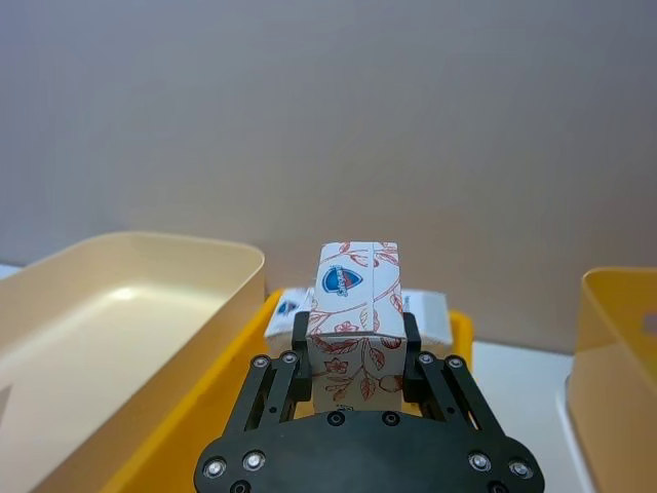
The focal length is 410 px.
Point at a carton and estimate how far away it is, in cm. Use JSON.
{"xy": [356, 336], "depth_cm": 14.2}
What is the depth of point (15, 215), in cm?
58.3
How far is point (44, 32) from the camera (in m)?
0.436
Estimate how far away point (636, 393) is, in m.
0.215
